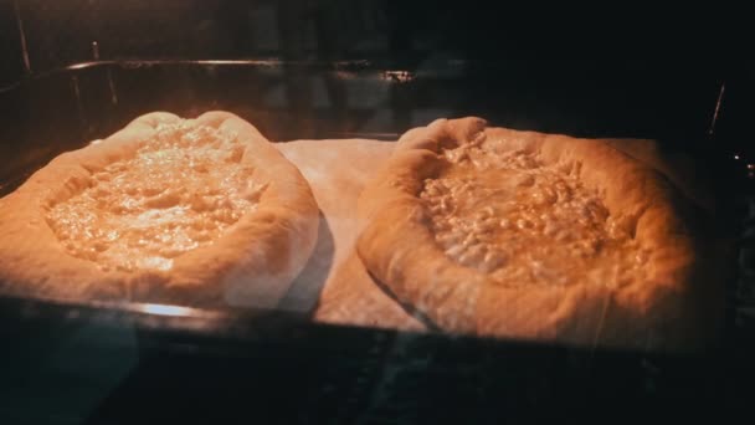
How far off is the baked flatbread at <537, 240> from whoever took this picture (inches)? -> Somewhere near 18.8 inches.
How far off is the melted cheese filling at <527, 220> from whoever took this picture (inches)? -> Somewhere near 19.5 inches.
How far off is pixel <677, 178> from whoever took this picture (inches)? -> Somewhere near 20.5 inches.
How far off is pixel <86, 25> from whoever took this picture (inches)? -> Somewhere near 25.6 inches.
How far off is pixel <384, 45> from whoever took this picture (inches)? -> Somewhere near 23.4 inches.
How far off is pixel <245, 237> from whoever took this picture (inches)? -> Somewhere near 18.7 inches.
